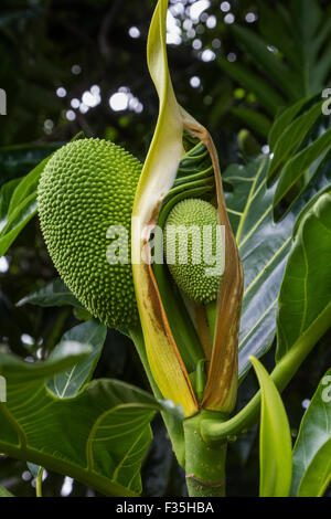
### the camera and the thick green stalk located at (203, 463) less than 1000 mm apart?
yes

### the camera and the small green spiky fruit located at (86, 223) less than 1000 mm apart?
yes

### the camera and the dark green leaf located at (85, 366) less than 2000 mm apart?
yes

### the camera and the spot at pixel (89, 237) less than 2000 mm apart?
yes

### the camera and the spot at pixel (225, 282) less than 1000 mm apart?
yes

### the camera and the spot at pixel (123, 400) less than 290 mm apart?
no

